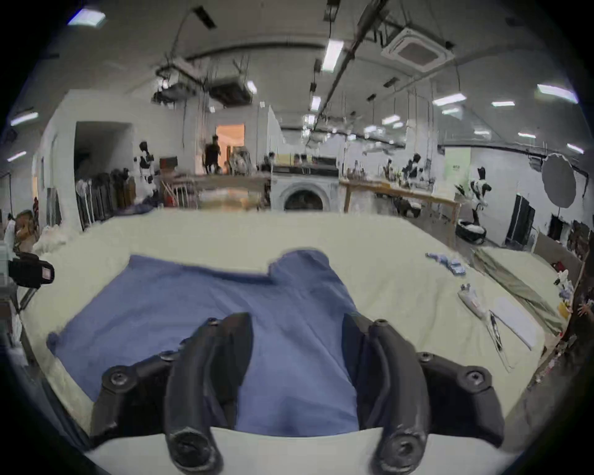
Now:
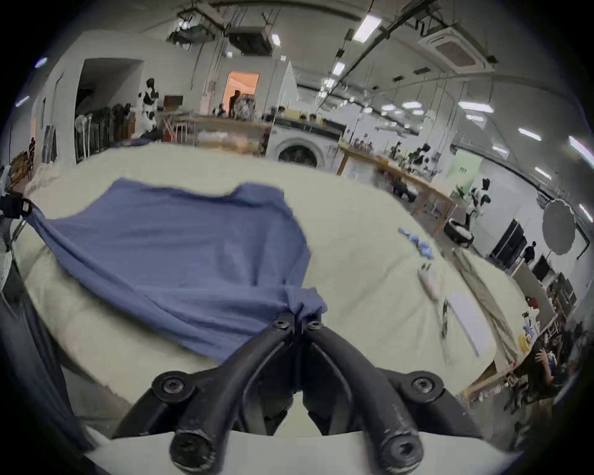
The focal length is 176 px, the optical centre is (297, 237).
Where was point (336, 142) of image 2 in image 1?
[336, 179]
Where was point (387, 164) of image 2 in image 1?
[389, 188]
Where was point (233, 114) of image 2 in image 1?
[230, 170]
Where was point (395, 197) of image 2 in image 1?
[404, 218]
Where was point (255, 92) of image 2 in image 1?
[245, 143]
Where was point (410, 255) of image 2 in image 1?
[446, 279]
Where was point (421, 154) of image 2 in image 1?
[414, 166]
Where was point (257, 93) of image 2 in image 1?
[247, 144]
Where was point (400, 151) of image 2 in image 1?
[392, 169]
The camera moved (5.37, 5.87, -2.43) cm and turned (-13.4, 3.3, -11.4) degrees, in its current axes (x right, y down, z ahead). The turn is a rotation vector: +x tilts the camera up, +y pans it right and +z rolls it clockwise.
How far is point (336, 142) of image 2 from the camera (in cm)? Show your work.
Same point in image 1: (336, 179)
Lens distortion: too large to triangulate
Depth by eye ≈ 133.5 cm
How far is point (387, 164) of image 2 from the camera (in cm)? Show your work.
Same point in image 1: (389, 188)
Lens distortion: too large to triangulate
Depth by eye ≈ 140.6 cm
